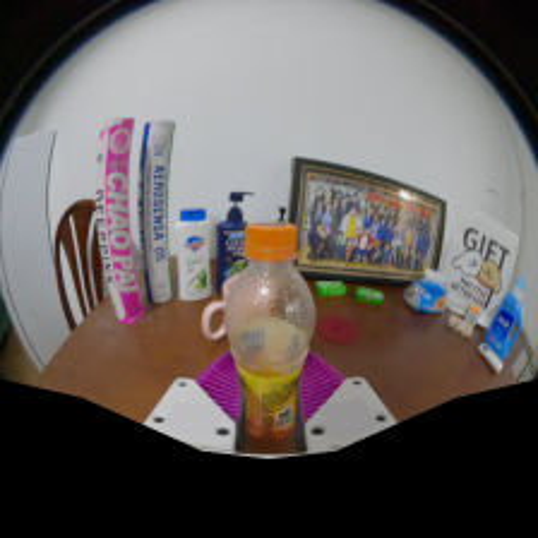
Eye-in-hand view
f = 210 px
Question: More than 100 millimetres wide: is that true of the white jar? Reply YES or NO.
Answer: NO

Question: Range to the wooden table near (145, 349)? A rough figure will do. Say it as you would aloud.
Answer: three hundred three millimetres

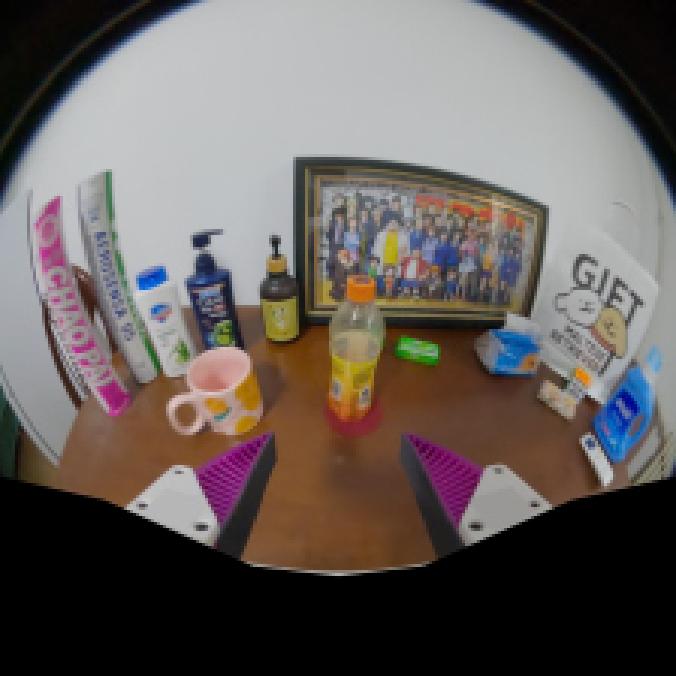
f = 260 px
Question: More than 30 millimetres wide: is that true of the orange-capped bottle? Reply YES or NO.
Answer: YES

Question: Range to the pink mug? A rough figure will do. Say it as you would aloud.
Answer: two hundred ninety-one millimetres

